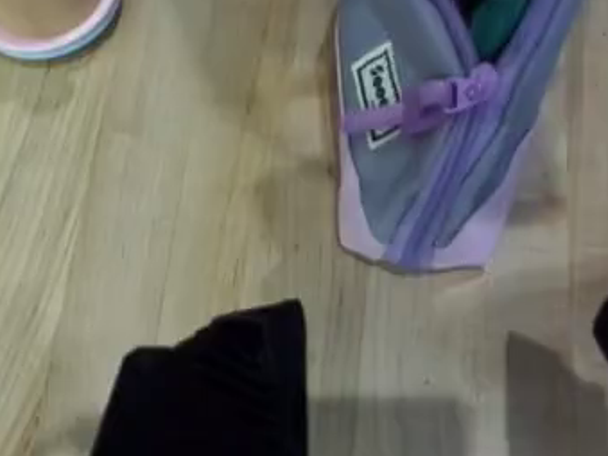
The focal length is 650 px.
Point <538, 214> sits 30.7 centimetres from the camera.
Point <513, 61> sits 22.5 centimetres from the camera.
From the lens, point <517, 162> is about 28.4 centimetres away.
